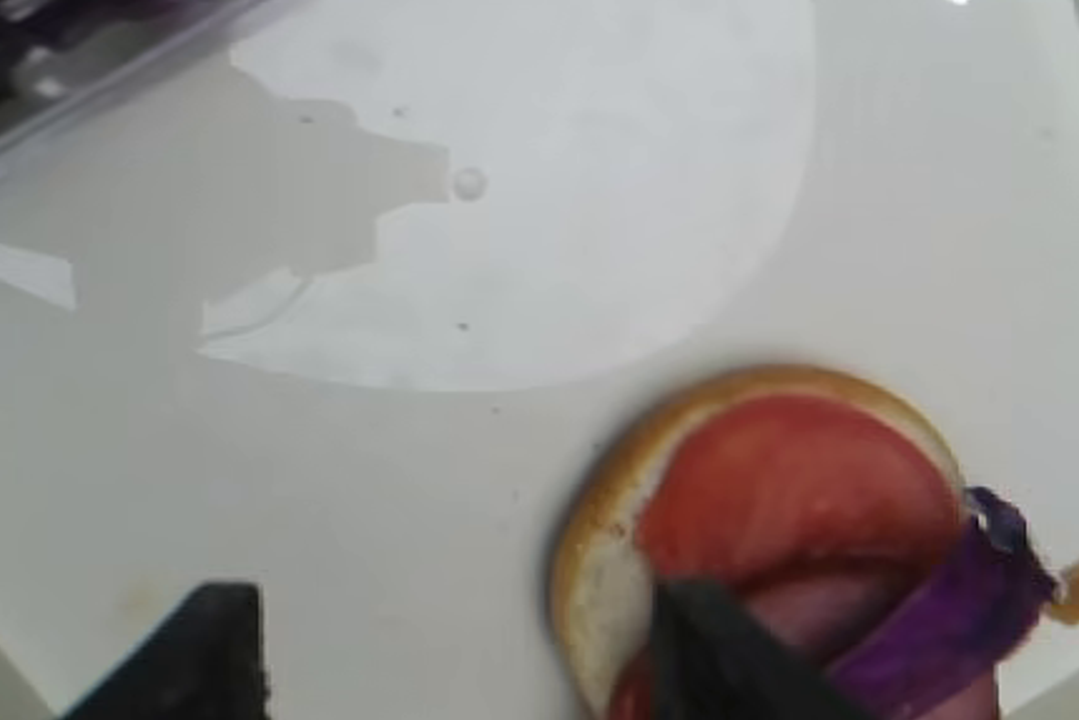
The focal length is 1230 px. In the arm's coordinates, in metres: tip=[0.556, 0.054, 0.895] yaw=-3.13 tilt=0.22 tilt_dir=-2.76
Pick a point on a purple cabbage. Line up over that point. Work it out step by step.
Purple cabbage: pixel (977, 608)
Going straight down, the gripper lands at: (329, 372)
Offset right in the image ≈ 0.109 m
Offset up in the image ≈ -0.039 m
Image right, in the arm's axes = (cos(yaw), sin(yaw)) = (cos(-3.13), sin(-3.13)) = (-1.000, -0.012)
Image up, in the arm's axes = (-sin(yaw), cos(yaw)) = (0.012, -1.000)
Move = offset right · image right + offset up · image up = 0.109 · (-1.000, -0.012) + (-0.039) · (0.012, -1.000) = (-0.109, 0.038) m
Goal = tip + move = (0.556, 0.054) + (-0.109, 0.038) = (0.447, 0.092) m
Length of the move = √((-0.109)² + 0.038²) = 0.115 m
Lined up to begin with (within 0.02 m)? 0.115 ≥ 0.02, so no
